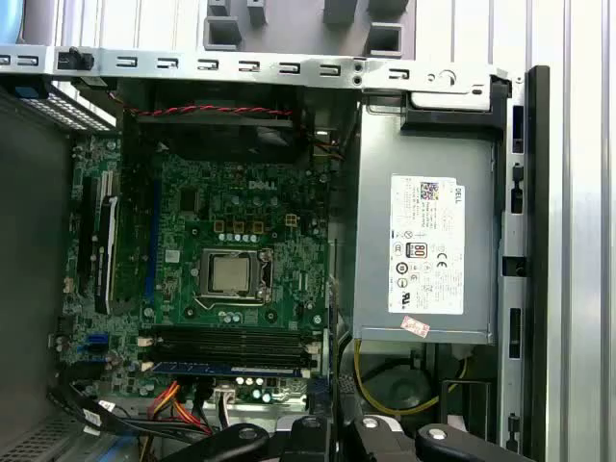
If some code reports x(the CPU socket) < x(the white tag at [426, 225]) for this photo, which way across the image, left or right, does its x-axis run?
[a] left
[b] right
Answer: [b] right
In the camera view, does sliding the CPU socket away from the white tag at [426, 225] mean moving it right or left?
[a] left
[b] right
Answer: [a] left
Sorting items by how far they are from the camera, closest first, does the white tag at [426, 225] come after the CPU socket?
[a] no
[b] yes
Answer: [a] no
